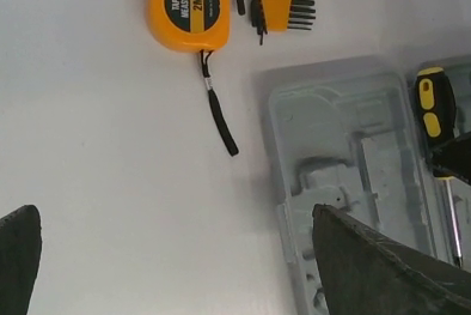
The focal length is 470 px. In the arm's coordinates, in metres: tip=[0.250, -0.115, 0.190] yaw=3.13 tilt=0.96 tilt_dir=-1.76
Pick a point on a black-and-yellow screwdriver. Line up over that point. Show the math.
Black-and-yellow screwdriver: at (435, 98)
Where the gripper would land: (115, 202)
Gap right in the picture ≈ 0.246 m
Gap up in the picture ≈ 0.078 m
Picture right, in the arm's axes = (cos(yaw), sin(yaw)) = (cos(3.13), sin(3.13)) = (-1.000, 0.012)
Picture up, in the arm's axes = (-sin(yaw), cos(yaw)) = (-0.012, -1.000)
Move = gap right * picture right + gap up * picture up = 0.246 * (-1.000, 0.012) + 0.078 * (-0.012, -1.000) = (-0.247, -0.075) m
New position = tip + move = (0.250, -0.115) + (-0.247, -0.075) = (0.003, -0.190) m
Distance to move = sqrt((-0.247)^2 + (-0.075)^2) = 0.258 m
Lined up to begin with (within 0.02 m)? 0.258 >= 0.02, so no
